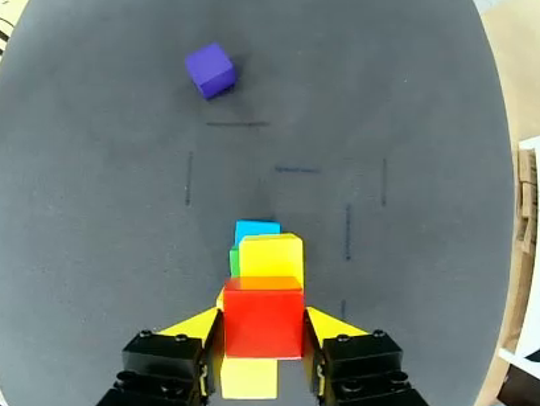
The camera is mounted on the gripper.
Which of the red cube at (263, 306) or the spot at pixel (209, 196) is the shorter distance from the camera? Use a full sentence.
For the red cube at (263, 306) versus the spot at pixel (209, 196), closer to the camera is the red cube at (263, 306).

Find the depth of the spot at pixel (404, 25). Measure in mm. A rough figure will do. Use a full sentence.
The scene depth at the spot at pixel (404, 25) is 233 mm.

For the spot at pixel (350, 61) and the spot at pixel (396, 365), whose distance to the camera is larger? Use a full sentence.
Between the spot at pixel (350, 61) and the spot at pixel (396, 365), the greater distance from the camera belongs to the spot at pixel (350, 61).

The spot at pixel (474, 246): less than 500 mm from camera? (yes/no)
Yes

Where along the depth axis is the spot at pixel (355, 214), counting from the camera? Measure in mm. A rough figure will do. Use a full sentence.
From the viewpoint of this photo, the spot at pixel (355, 214) is 223 mm away.

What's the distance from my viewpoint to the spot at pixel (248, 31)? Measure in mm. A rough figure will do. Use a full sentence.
The photo places the spot at pixel (248, 31) at a depth of 227 mm.

